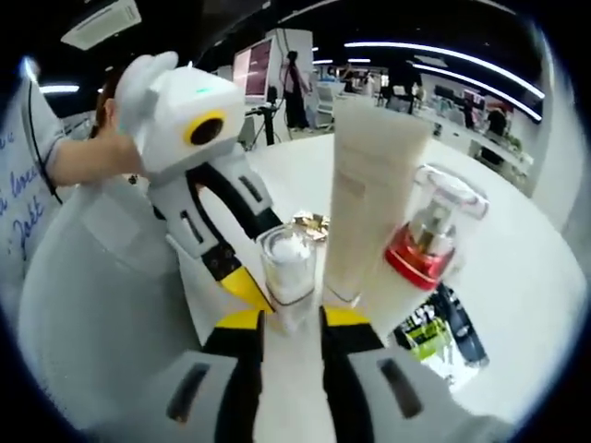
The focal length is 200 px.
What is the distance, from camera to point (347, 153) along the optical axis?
0.103 meters

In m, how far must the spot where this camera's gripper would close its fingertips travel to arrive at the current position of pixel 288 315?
0.028

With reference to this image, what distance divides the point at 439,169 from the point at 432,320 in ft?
0.593

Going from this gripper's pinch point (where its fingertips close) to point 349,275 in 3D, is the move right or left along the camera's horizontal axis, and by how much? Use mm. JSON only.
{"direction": "right", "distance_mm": 32}

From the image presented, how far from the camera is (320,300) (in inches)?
7.72

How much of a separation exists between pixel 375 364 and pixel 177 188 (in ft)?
0.492

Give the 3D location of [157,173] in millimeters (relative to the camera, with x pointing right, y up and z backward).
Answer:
(-85, 30, -97)

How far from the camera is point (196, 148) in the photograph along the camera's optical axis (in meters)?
0.104

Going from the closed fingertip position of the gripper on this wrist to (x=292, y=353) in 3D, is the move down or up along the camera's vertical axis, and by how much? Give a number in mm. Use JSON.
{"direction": "down", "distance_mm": 71}

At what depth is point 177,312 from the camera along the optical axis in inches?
7.24

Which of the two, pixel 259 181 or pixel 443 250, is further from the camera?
pixel 259 181

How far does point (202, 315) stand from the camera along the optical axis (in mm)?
182

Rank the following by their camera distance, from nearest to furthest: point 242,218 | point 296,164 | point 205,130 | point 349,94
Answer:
point 205,130
point 242,218
point 296,164
point 349,94

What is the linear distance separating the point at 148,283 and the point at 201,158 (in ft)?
0.701

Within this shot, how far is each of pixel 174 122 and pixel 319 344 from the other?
0.208 m

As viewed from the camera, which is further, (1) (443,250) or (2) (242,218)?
(2) (242,218)

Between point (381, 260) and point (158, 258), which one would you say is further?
point (158, 258)

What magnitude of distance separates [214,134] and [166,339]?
217mm

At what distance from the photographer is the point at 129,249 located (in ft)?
0.810

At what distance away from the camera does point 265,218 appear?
152mm

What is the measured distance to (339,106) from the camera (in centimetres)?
9.6

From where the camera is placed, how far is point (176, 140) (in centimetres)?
8.6

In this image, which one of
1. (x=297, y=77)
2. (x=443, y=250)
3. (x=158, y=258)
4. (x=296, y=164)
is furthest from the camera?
(x=297, y=77)

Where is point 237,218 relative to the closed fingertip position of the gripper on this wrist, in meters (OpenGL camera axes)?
(-0.058, 0.058, -0.030)

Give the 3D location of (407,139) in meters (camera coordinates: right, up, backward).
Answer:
(0.052, 0.037, -0.071)

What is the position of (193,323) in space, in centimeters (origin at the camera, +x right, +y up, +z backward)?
(-11.3, -11.6, -17.5)
